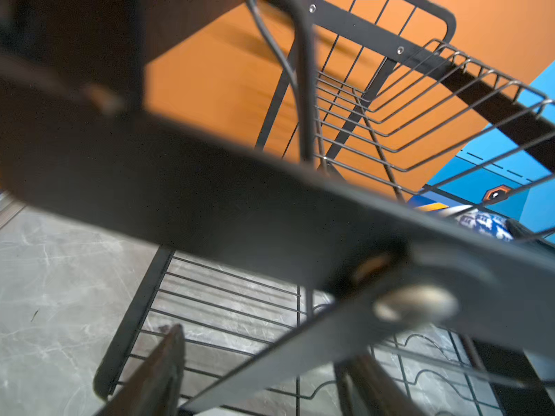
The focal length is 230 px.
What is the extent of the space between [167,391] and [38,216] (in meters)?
0.283

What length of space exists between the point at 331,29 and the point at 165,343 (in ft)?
0.854

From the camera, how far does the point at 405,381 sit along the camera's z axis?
0.940 feet

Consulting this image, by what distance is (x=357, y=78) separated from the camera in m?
0.354

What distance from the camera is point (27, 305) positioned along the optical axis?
0.624 feet

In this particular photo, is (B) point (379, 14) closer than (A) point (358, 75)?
Yes

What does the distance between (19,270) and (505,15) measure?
59.7 centimetres

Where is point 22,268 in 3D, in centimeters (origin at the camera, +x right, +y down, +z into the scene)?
(-24.3, 5.4, 20.4)

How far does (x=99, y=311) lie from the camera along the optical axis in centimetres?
20.9

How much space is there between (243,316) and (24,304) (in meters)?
0.199

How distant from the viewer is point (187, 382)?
204 millimetres

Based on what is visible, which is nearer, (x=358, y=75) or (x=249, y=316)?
(x=249, y=316)

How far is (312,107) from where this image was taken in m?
0.057

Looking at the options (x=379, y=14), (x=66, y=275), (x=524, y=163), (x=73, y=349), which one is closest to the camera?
(x=73, y=349)

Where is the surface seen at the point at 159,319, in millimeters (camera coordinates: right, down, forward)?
(-117, 103, 224)

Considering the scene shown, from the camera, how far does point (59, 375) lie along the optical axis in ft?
0.571

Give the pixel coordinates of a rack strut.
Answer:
(278,364)

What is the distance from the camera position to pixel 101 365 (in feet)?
0.615
